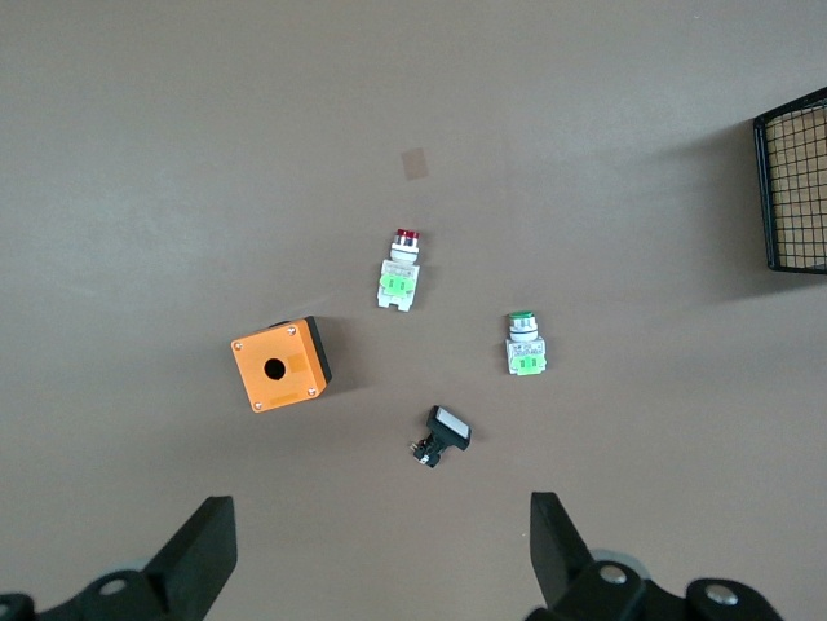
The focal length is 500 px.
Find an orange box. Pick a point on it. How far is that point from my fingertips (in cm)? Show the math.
Where the fingertips would meet: at (386, 505), depth: about 16.4 cm
Orange box: at (279, 359), depth: about 49.3 cm
Ahead = object depth - fingertip depth = 49.3 - 16.4 = 32.9 cm
Right of the fingertips: about -12.5 cm
Down from the fingertips: about -2.0 cm
Straight-line distance = sqrt(ahead^2 + right^2 + down^2) = sqrt(32.9^2 + (-12.5)^2 + (-2.0)^2) = 35.3 cm
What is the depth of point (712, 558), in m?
0.57
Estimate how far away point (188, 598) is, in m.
0.12
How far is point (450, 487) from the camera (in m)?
0.57
